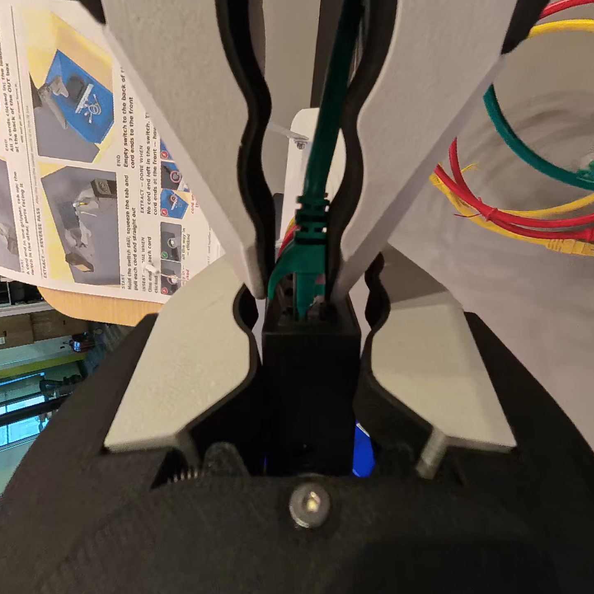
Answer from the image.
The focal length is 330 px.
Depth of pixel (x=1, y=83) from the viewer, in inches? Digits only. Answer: 12.7
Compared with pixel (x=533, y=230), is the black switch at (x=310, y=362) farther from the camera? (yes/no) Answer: No.
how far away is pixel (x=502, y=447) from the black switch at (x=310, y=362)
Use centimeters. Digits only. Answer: 4.2
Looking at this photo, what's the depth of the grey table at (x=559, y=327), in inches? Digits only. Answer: 10.8
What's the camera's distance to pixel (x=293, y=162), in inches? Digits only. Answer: 19.4
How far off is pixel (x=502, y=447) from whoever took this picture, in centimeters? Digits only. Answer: 6.1
